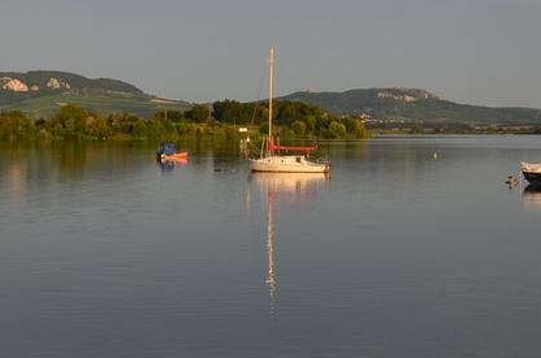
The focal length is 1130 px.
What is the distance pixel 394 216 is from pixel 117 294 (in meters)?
32.1

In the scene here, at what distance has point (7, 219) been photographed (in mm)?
62166

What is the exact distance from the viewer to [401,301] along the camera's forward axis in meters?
34.7

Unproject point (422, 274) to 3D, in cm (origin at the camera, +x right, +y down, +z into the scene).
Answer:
(551, 343, 4100)

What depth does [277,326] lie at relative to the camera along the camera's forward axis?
101ft

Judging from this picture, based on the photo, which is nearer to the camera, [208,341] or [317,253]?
[208,341]

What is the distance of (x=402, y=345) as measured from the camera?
90.6ft

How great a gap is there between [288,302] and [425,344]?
7727 mm

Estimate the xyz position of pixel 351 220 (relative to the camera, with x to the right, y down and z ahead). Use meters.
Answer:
(4.60, 2.32, 63.62)

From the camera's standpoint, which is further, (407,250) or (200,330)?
(407,250)

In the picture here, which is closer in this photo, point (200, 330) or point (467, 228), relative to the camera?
point (200, 330)

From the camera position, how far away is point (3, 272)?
41545 millimetres

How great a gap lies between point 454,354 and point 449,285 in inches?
462

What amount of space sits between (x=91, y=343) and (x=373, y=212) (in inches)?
1647

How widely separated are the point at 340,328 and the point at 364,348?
9.40ft

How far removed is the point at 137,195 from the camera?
265 feet

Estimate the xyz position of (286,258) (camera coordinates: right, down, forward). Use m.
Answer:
(0.69, 3.19, 46.19)

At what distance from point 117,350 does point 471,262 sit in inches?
827

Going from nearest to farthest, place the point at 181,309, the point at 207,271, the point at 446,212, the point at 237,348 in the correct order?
the point at 237,348
the point at 181,309
the point at 207,271
the point at 446,212

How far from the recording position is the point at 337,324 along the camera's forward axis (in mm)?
30827

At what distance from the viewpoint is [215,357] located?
26415 mm

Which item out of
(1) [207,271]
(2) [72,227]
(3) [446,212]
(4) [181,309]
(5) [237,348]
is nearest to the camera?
(5) [237,348]

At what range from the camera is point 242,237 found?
54.5 m
